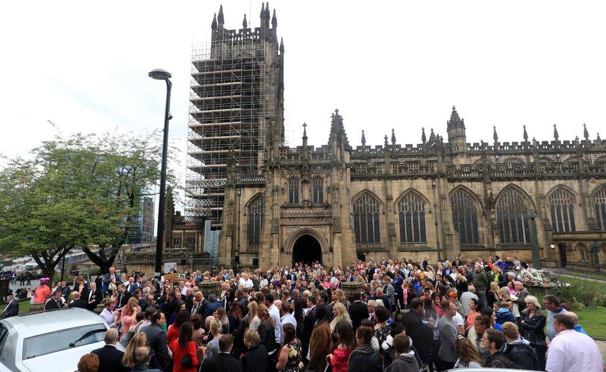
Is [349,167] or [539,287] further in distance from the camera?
[349,167]

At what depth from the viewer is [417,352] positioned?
20.4ft

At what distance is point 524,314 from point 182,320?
6.77m

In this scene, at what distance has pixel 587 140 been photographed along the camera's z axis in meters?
41.4

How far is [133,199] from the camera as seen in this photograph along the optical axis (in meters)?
27.6

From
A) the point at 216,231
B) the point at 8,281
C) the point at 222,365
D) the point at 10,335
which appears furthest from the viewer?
the point at 216,231

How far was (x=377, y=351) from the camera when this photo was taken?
4.75 meters

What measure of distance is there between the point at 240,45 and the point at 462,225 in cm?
3721

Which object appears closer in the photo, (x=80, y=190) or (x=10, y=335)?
(x=10, y=335)

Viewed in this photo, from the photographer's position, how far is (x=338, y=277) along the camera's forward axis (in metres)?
14.2

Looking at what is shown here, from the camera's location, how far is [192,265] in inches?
1067

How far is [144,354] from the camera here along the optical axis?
447cm

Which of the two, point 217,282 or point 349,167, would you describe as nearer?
point 217,282

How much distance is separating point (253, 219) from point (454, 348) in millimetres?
26129

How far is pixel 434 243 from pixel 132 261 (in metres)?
24.7

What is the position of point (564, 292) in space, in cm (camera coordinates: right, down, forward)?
(1073, 439, 1364)

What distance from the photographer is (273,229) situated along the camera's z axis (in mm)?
26031

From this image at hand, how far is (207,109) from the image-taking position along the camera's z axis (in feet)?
150

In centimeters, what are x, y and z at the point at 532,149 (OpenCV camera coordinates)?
(2753, -443, 3991)

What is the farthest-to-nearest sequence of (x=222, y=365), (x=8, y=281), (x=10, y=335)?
(x=8, y=281) > (x=10, y=335) > (x=222, y=365)

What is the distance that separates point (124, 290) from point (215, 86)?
38810 millimetres

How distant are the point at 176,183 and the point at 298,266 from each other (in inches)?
687

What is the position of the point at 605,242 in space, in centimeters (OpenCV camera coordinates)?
(2379, 447, 2619)
